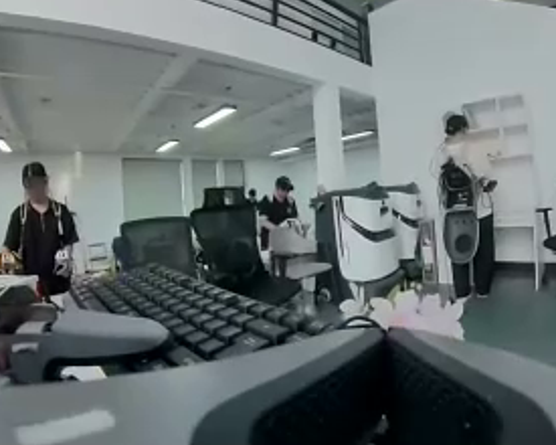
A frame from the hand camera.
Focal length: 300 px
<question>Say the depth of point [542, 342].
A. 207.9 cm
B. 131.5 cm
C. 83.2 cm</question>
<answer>B</answer>
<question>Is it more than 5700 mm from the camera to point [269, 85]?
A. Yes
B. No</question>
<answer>B</answer>
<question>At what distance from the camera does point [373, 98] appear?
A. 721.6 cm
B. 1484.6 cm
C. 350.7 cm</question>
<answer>C</answer>
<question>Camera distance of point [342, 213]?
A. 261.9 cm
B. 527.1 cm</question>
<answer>A</answer>
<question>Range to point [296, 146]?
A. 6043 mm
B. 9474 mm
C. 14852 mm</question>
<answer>A</answer>
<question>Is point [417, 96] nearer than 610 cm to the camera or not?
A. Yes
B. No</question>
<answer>A</answer>
